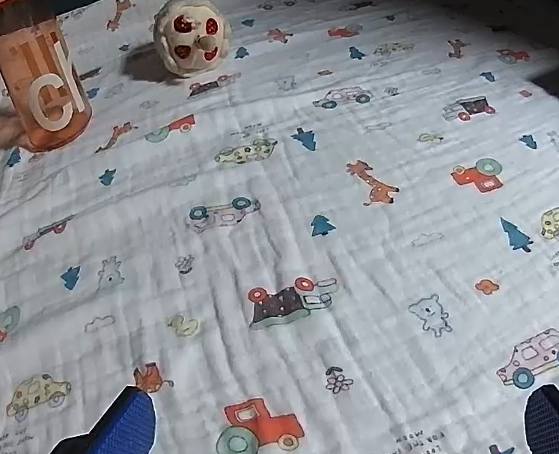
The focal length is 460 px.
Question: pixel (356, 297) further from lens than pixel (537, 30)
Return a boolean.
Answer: False

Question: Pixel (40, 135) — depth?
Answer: 0.413 m.

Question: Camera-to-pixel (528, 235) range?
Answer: 0.283 m.

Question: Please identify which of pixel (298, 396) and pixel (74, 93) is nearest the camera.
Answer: Pixel (298, 396).

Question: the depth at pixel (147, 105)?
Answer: 0.451 m.

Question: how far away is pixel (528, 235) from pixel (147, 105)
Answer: 0.372 m.

